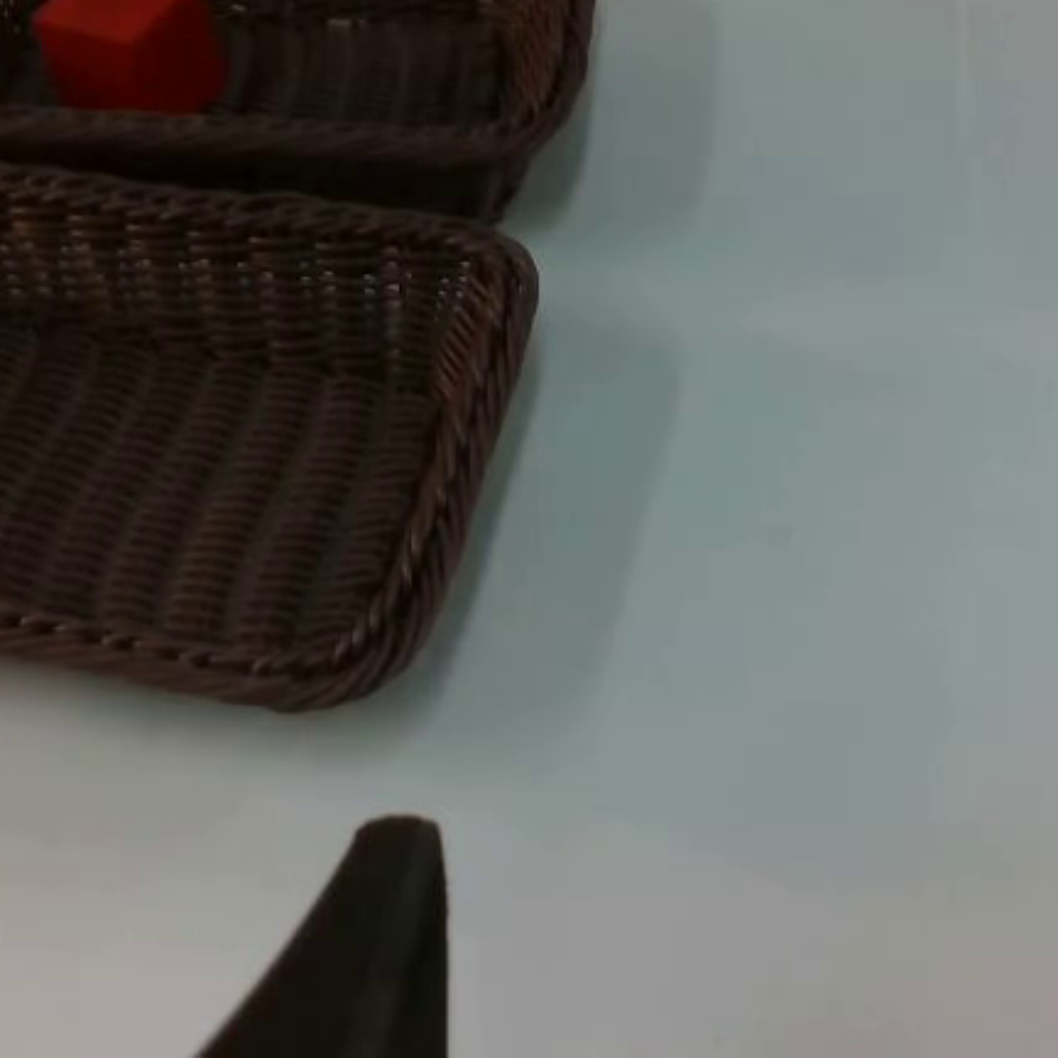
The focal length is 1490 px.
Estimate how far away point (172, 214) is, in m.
0.520
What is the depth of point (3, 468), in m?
0.513
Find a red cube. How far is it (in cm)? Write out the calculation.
Location: (128, 35)
Opposite edges: (35, 33), (214, 33)
Size in pixels = 214 - 35 = 179 px
Actual size ≈ 7.0 cm
Distance = focal length × actual size / size in pixels = 1490 × 7.0 / 179 = 58.3 cm
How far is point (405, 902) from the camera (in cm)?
9.9
